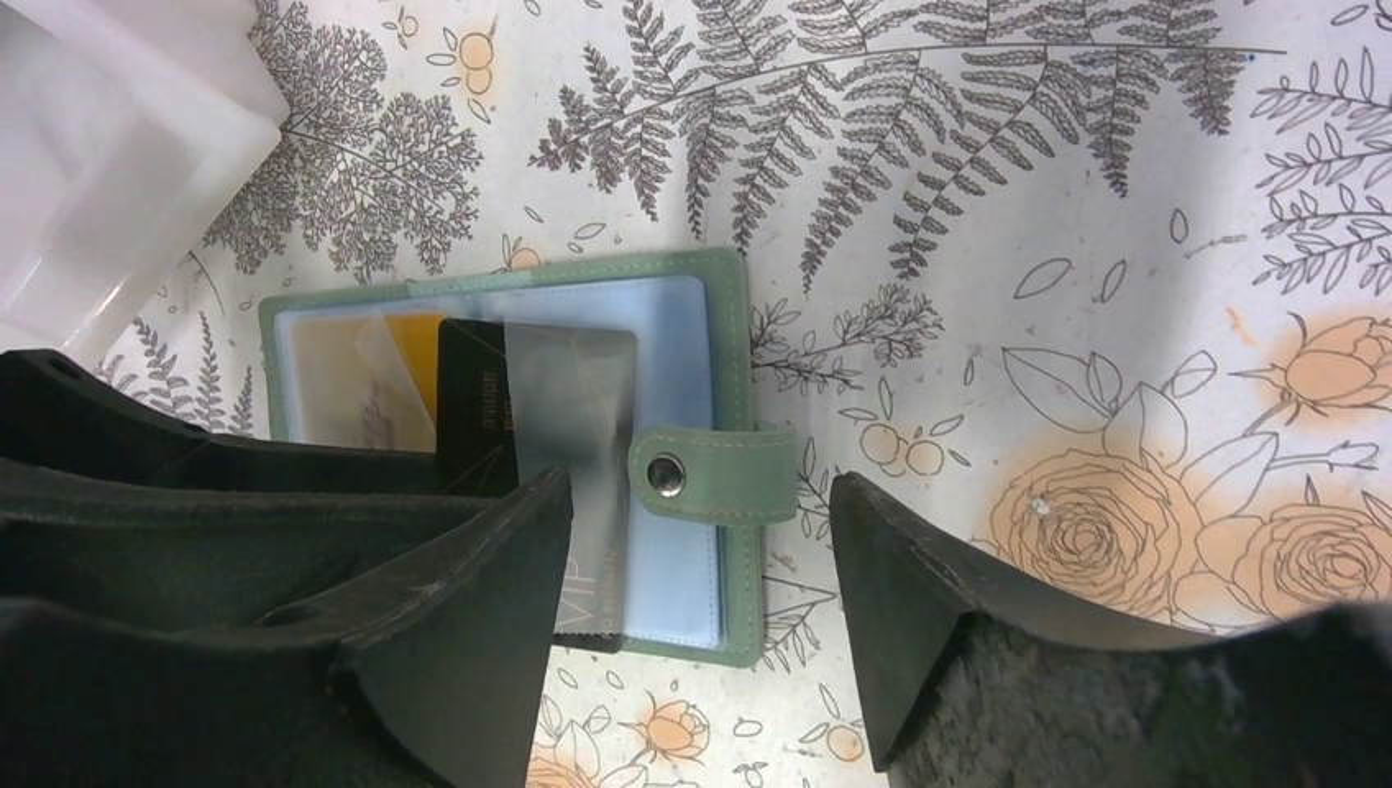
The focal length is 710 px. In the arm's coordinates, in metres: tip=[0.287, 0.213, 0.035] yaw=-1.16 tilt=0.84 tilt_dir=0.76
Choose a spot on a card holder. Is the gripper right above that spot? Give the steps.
Card holder: pixel (713, 467)
Going straight down, the gripper lands at: (720, 477)
Gap right in the image: about -0.001 m
Gap up in the image: about 0.003 m
Image right, in the arm's axes = (cos(yaw), sin(yaw)) = (cos(-1.16), sin(-1.16)) = (0.399, -0.917)
Image up, in the arm's axes = (-sin(yaw), cos(yaw)) = (0.917, 0.399)
Move = gap right * image right + gap up * image up = -0.001 * (0.399, -0.917) + 0.003 * (0.917, 0.399) = (0.002, 0.002) m
New position = tip + move = (0.287, 0.213) + (0.002, 0.002) = (0.289, 0.215) m
Distance to move = sqrt(0.002^2 + 0.002^2) = 0.003 m
Lined up (within 0.02 m)? 0.003 < 0.02, so yes
